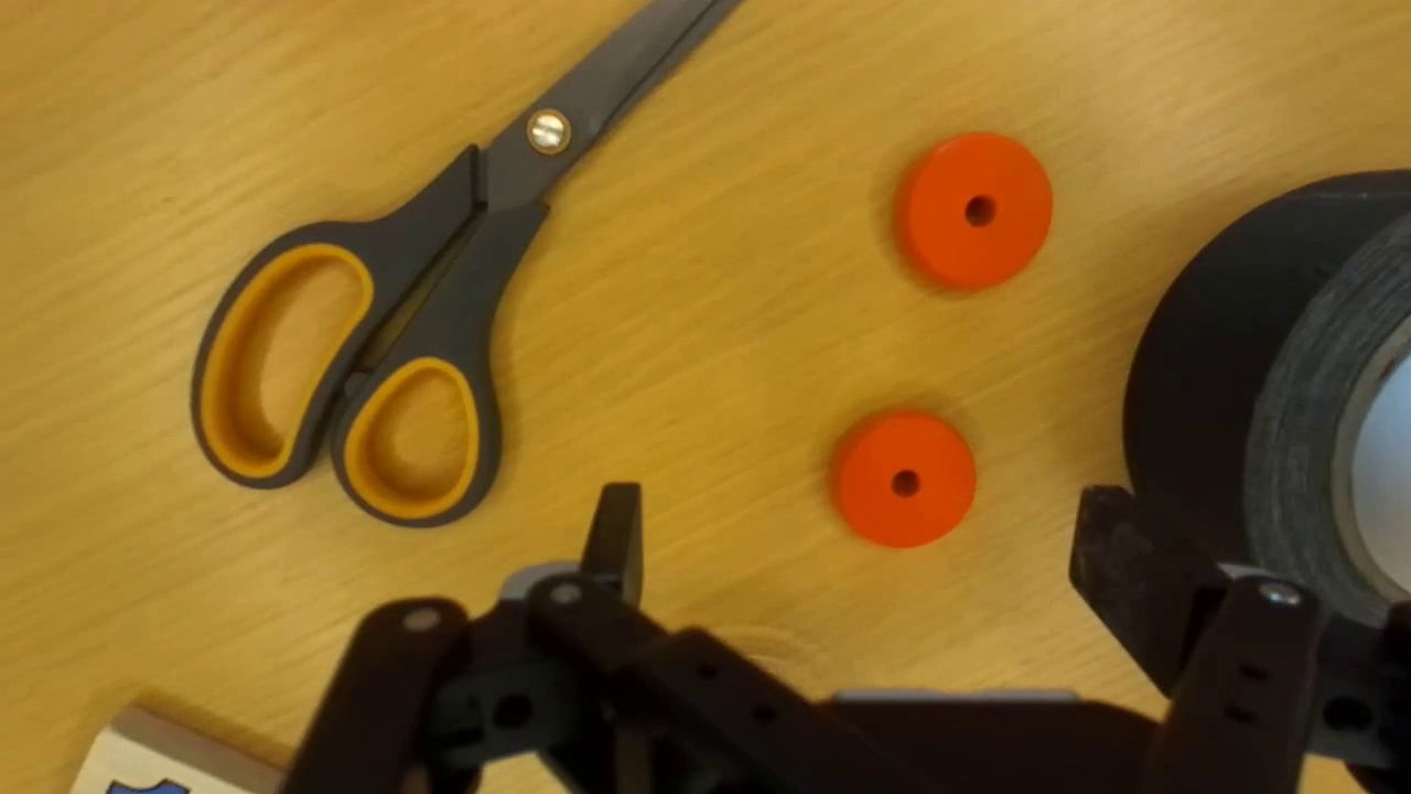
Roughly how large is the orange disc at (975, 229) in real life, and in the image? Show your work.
Actual span: about 3.6 cm
Edge pixels: (975, 133), (975, 288)
Span in the image = 288 - 133 = 155 px
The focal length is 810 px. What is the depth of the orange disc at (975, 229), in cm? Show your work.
Depth = focal length * actual span / span in the image = 810 * 3.6 / 155 = 18.8 cm
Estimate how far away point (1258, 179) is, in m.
0.206
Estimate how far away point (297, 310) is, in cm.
20.3
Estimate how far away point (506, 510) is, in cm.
21.7
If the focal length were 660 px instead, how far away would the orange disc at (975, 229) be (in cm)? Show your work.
Depth = focal length * actual span / span in the image = 660 * 3.6 / 155 = 15.3 cm
